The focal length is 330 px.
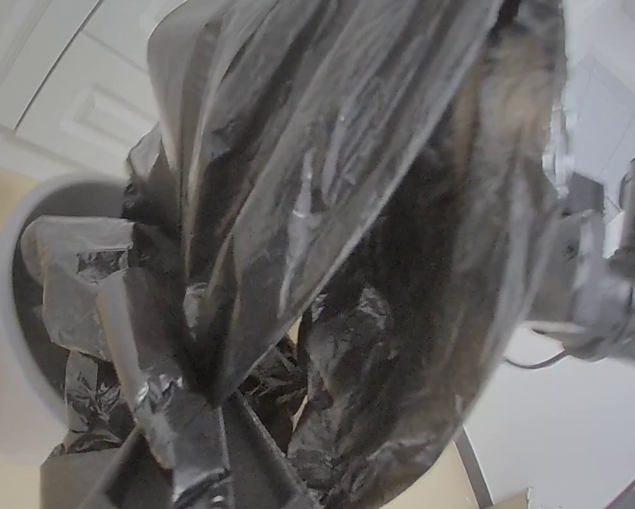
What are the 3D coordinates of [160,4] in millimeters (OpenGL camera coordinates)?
(-162, 292, -290)

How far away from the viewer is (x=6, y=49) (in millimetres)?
220

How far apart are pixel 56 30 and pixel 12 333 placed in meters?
0.35

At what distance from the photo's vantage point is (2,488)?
0.19 m

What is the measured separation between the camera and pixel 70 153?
1.281 ft

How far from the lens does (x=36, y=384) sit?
11.4 cm

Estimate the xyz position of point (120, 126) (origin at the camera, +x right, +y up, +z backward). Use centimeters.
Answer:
(-27.9, 18.6, -40.2)

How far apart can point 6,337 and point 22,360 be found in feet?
0.04

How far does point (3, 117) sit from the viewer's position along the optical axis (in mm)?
280

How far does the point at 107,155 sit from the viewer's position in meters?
0.43

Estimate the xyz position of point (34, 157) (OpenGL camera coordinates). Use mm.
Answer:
(-412, 140, -360)

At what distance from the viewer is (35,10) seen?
0.21m

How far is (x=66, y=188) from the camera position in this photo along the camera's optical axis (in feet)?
0.61

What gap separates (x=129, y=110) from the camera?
388 millimetres
